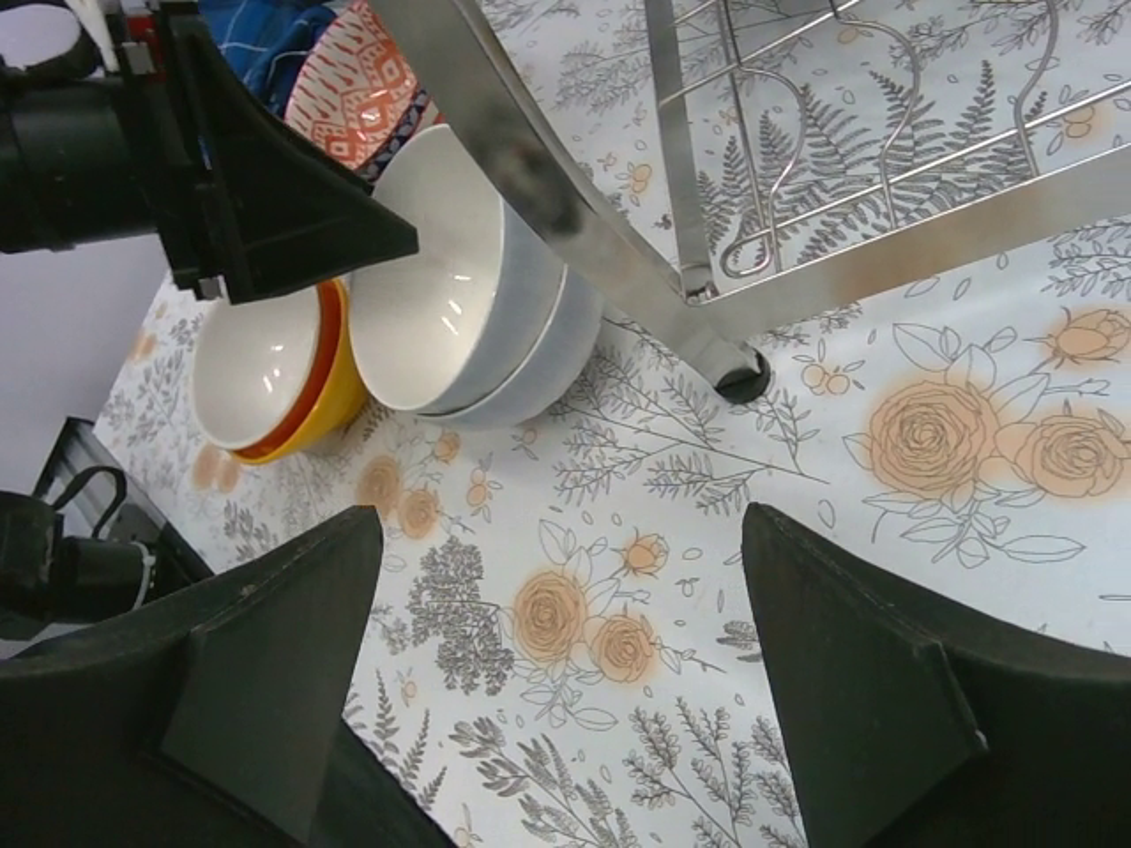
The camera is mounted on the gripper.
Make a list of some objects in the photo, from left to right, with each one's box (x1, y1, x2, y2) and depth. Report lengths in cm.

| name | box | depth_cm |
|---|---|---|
| white bowl | [189, 286, 322, 450] | 44.2 |
| yellow bowl | [232, 279, 368, 465] | 39.2 |
| orange bowl | [232, 279, 368, 465] | 38.4 |
| red patterned bowl | [285, 0, 436, 182] | 42.6 |
| white bowl | [350, 125, 564, 413] | 32.4 |
| metal dish rack | [369, 0, 1131, 401] | 21.8 |
| white bowl | [421, 270, 604, 429] | 28.2 |

